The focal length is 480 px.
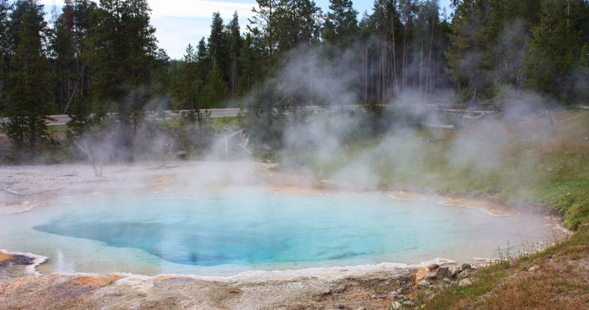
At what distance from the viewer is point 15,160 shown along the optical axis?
851 inches

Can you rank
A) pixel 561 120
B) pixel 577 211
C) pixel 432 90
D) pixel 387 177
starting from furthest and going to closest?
pixel 432 90
pixel 561 120
pixel 387 177
pixel 577 211

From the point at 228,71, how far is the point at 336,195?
3266 cm

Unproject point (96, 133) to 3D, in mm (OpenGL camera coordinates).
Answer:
(-9800, 1041, -23859)

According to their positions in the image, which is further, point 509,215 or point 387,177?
point 387,177

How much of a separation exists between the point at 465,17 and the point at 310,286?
26809mm

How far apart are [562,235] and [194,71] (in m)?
19.5

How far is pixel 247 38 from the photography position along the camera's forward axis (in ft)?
101

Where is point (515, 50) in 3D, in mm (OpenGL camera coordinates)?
(12453, 5861, -27156)

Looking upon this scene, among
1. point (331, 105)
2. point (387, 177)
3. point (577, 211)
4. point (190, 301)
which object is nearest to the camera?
point (190, 301)

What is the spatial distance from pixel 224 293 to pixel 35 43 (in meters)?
20.5

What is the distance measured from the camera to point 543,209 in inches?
489

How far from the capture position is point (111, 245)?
10.8 m

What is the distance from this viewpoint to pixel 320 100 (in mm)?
25719

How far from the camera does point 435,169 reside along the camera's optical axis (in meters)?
17.3

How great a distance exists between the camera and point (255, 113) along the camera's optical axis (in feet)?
80.1

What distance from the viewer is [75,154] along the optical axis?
73.8 feet

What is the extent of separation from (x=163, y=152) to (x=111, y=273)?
16365 millimetres

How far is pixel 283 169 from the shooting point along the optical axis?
65.3ft

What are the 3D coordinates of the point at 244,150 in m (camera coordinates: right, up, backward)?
(-2.48, 0.24, -24.02)

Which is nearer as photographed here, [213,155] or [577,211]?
[577,211]

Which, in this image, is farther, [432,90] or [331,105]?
[432,90]

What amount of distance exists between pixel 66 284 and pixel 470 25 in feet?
94.0
